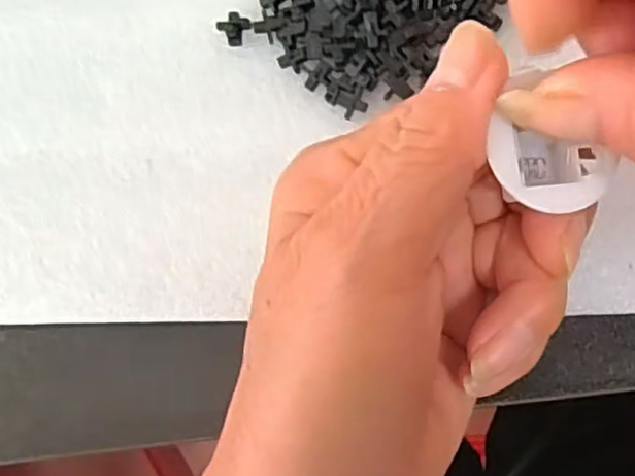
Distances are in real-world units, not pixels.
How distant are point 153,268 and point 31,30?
91mm

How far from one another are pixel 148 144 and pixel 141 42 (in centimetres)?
3.4

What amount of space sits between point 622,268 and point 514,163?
7.4cm

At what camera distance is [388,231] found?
5.44 inches

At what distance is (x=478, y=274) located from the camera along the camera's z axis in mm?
175

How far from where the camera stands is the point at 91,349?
0.233 metres

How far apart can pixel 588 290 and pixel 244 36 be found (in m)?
0.137

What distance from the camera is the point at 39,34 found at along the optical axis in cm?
25.3

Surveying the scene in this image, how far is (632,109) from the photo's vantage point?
12.5cm

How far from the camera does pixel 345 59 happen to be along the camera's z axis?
8.84 inches

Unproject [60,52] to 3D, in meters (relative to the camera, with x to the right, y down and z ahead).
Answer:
(-0.080, -0.060, 0.251)

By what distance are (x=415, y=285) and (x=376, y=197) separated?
2.0 cm

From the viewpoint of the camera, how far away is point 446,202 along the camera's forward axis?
0.469ft

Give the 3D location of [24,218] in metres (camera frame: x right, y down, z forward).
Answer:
(-0.089, -0.005, 0.242)

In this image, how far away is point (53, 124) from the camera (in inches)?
9.68

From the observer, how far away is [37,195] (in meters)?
0.242

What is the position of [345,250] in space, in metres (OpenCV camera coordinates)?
(0.007, 0.003, 0.138)

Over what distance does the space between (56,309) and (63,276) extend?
1.1cm
